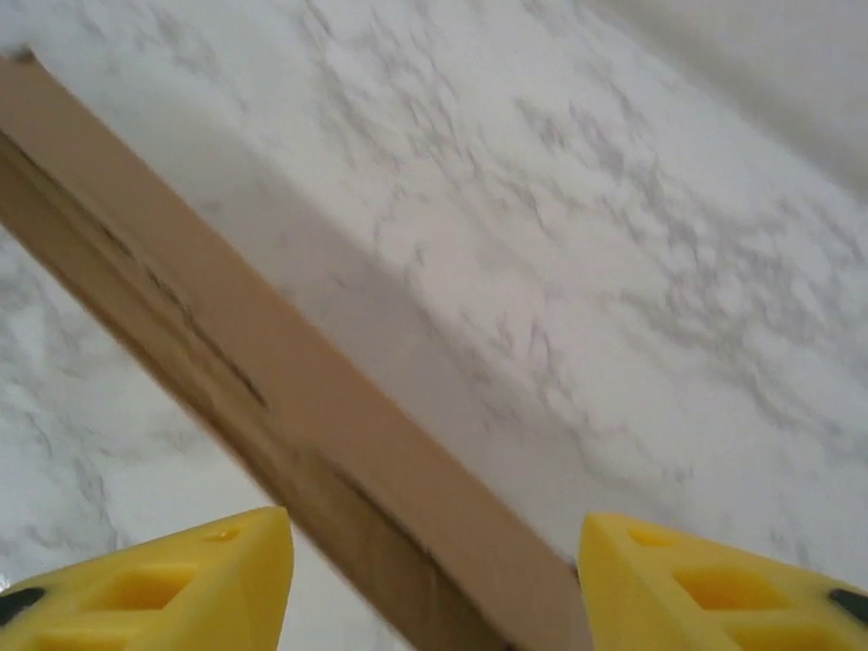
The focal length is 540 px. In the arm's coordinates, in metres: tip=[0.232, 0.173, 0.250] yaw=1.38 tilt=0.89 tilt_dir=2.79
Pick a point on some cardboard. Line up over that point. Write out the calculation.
Cardboard: at (456, 573)
Where the gripper would land: (387, 555)
Error right in the image ≈ 0.021 m
Error up in the image ≈ -0.004 m
Image right, in the arm's axes = (cos(yaw), sin(yaw)) = (cos(1.38), sin(1.38)) = (0.190, 0.982)
Image up, in the arm's axes = (-sin(yaw), cos(yaw)) = (-0.982, 0.190)
Move = error right × image right + error up × image up = 0.021 × (0.190, 0.982) + (-0.004) × (-0.982, 0.190) = (0.008, 0.020) m
Target = tip + move = (0.232, 0.173) + (0.008, 0.020) = (0.240, 0.193) m
Distance to move = √(0.008² + 0.020²) = 0.022 m
Lined up before moving (within 0.02 m)? 0.022 ≥ 0.02, so no
